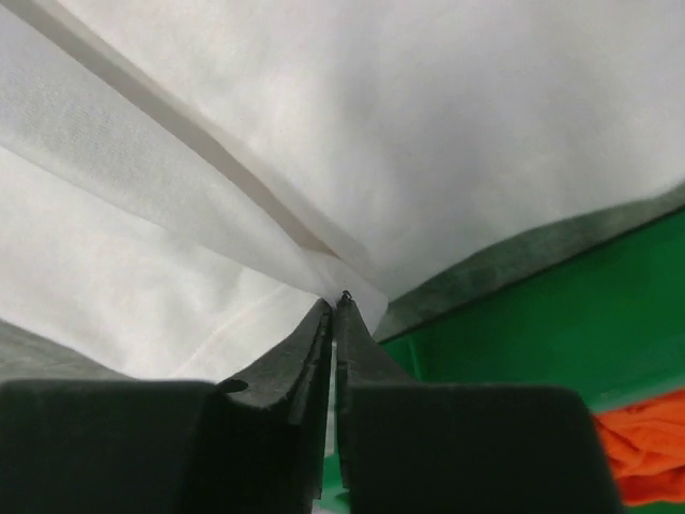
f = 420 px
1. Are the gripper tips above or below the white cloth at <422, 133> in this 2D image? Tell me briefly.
In the 2D image, the gripper tips are below the white cloth at <422, 133>.
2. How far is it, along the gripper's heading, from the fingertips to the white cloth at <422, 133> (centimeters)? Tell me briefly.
2.9 cm in the pointing direction.
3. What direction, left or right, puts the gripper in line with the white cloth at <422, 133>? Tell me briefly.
Right, judging by the image.
